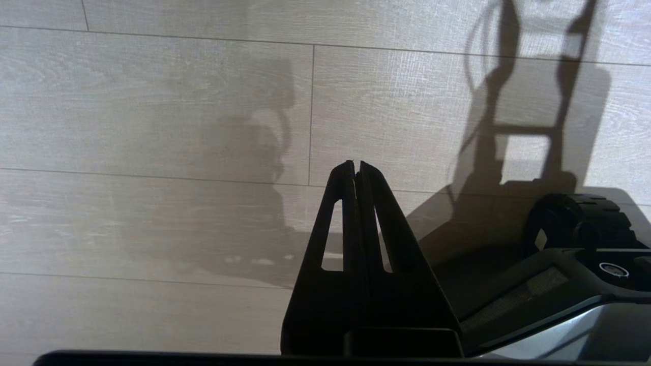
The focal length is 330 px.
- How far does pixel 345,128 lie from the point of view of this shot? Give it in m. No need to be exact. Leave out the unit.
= 0.47
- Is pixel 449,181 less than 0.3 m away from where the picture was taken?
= No.
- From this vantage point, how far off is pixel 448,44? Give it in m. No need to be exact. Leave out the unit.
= 0.43
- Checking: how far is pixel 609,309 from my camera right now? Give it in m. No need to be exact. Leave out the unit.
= 0.27
